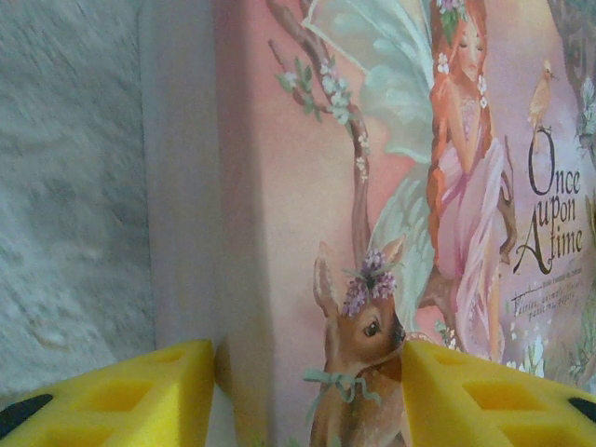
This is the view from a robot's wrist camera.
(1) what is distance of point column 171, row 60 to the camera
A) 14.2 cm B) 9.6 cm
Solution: B
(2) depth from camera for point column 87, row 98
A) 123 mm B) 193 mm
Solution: A
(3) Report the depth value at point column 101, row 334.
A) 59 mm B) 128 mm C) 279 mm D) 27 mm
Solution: B
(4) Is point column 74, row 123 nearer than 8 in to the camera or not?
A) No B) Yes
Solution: B
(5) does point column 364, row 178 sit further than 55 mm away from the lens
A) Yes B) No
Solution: A
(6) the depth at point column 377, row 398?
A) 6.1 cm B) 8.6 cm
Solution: B
